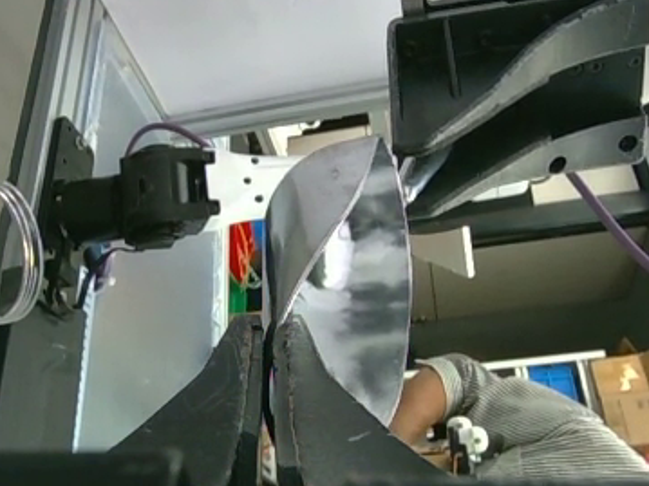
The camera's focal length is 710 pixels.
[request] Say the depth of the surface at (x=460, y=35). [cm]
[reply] 28.4 cm
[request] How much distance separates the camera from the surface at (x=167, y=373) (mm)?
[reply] 904 mm
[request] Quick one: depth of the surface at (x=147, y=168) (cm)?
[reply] 59.8 cm
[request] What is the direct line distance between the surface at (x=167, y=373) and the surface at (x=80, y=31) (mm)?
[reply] 434 mm
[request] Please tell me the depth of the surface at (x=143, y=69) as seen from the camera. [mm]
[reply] 934 mm
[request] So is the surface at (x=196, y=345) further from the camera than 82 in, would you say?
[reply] No
